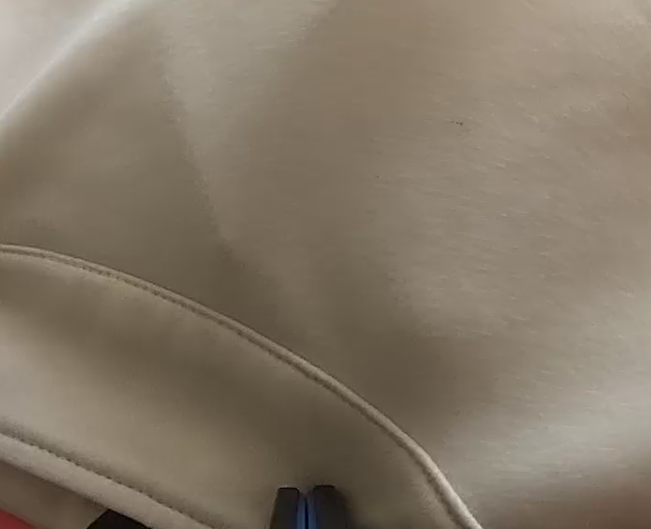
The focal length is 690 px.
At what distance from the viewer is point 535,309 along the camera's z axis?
0.398 ft

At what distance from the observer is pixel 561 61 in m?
0.123

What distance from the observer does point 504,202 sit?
12.5 cm

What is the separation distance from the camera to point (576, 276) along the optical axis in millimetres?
120

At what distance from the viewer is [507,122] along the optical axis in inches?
4.93
